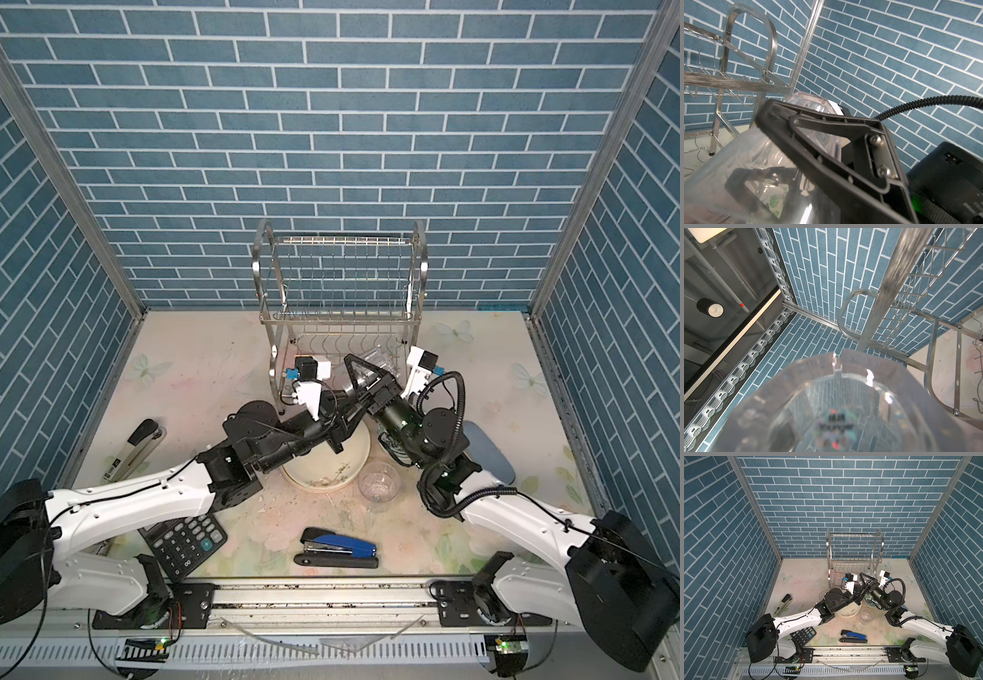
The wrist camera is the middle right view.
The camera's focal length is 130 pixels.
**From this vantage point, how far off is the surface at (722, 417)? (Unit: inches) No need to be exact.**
26 in.

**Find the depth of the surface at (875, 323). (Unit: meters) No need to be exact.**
0.13 m.

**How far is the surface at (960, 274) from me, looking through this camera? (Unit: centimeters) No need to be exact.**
36 cm.

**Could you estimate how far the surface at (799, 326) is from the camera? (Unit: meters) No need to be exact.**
0.91 m.

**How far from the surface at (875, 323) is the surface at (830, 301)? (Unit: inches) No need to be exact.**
26 in.

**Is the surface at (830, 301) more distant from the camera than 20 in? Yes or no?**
Yes.

